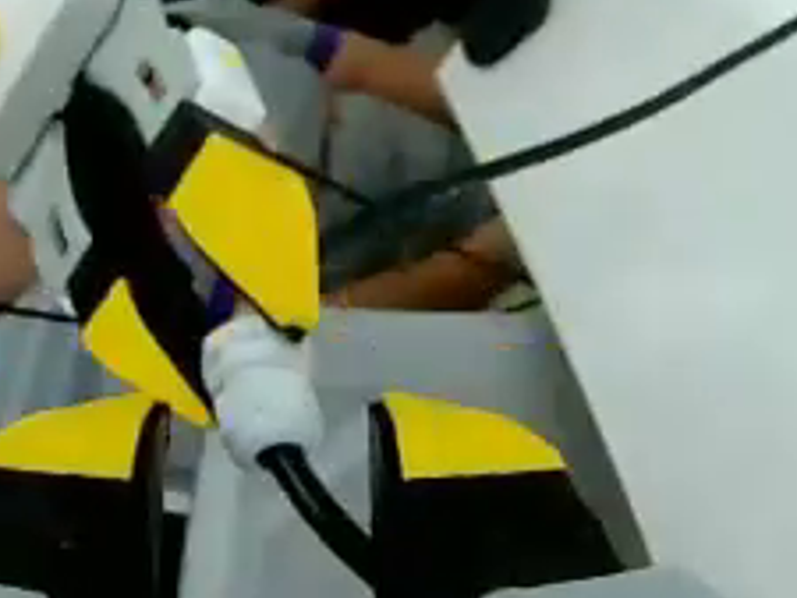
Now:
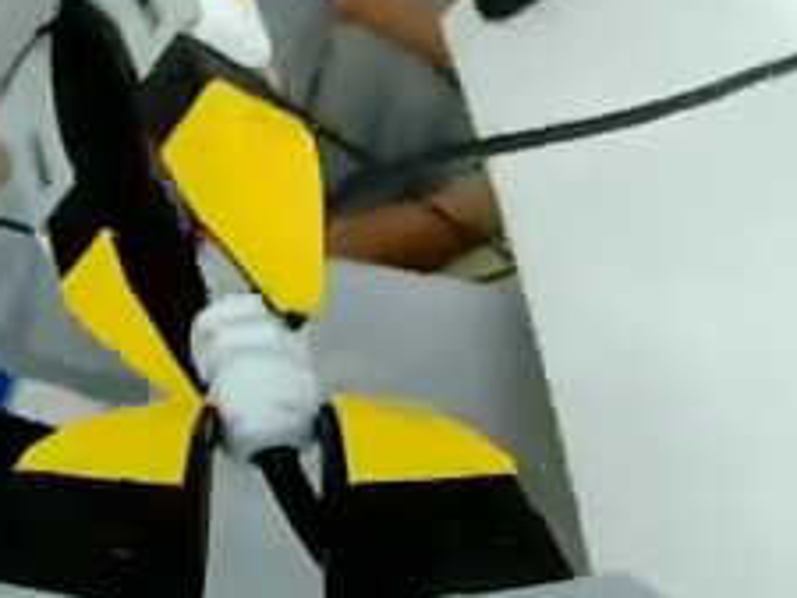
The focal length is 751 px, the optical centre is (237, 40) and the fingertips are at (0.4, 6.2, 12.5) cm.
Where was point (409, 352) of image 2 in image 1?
[446, 380]
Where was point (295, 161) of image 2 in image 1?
[288, 194]
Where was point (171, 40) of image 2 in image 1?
[174, 109]
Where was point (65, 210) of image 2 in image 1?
[83, 268]
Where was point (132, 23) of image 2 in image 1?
[139, 99]
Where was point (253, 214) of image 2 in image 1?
[250, 242]
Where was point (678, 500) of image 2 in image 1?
[719, 482]
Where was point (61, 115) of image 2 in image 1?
[76, 187]
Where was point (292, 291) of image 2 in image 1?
[290, 307]
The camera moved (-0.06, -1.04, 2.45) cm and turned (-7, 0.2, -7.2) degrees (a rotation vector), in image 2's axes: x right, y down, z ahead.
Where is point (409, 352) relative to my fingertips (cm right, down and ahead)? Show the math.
Match in image 1: (446, 380)
Lens distortion: too large to triangulate
Depth ≈ 35.4 cm
Right of the camera ≈ 8.8 cm
Down from the camera ≈ 16.0 cm
From the fingertips = (right, down, depth) - fingertips = (8.8, 16.0, 35.4) - (0.4, 6.2, 12.5) = (8.4, 9.8, 22.9) cm
Between the fingers? no
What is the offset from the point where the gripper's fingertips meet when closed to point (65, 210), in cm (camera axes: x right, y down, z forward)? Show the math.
Match in image 1: (83, 268)
Lens distortion: small
Corrected for the turn = (83, 268) rotated by (7, -0.2, 7.2) degrees = (64, 151)
Shift in y = 151 - 210 = -59 px
Pixels from centre = 151 - 40 = 111 px
Depth = (focal length × move down - pixels from centre × move ahead) / shift = (751 × (-1.04) - 111 × 2.45) / (-59) = (-781.04 - 271.95) / (-59) = -1052.99 / (-59) = 17.8 cm
Right of the camera ≈ -4.2 cm
Down from the camera ≈ 4.2 cm
From the fingertips = (right, down, depth) - fingertips = (-4.2, 4.2, 17.8) - (0.4, 6.2, 12.5) = (-4.6, -2.0, 5.3) cm
Between the fingers? no
